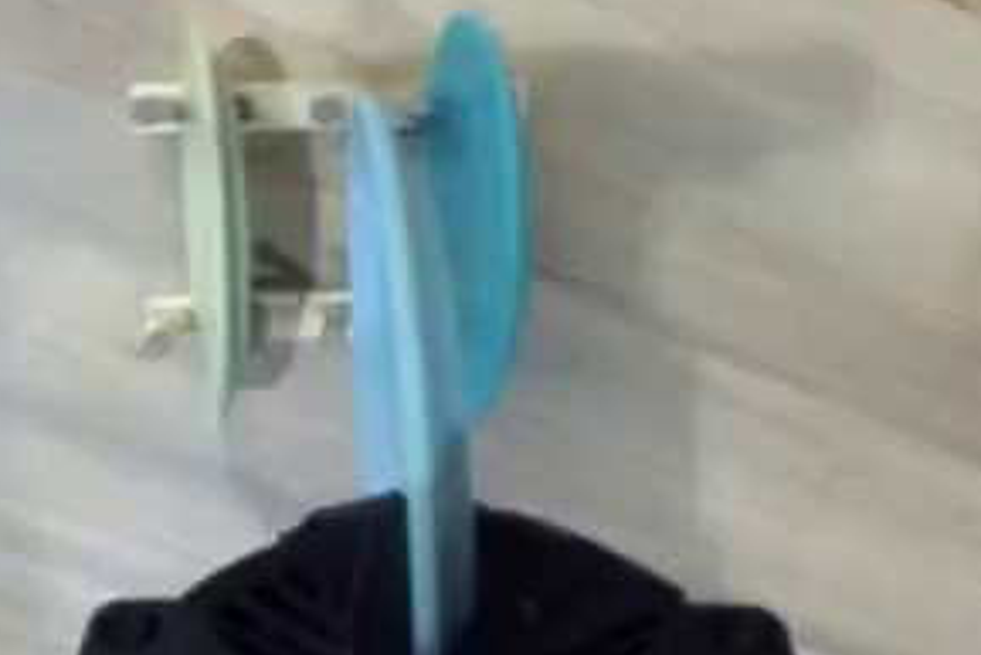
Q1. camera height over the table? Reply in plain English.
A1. It's 16.8 inches up.

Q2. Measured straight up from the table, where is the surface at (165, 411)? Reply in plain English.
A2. Its height is 0.0 inches.

